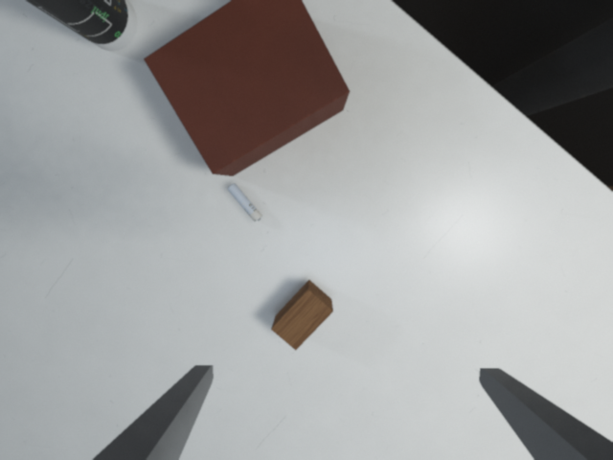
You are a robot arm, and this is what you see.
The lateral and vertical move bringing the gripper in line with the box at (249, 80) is 0.06 m left and 0.14 m up.
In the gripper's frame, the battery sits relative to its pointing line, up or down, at 0.04 m up.
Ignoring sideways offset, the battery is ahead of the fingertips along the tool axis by 0.22 m.
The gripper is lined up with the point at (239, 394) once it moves 0.09 m left and 0.18 m down.
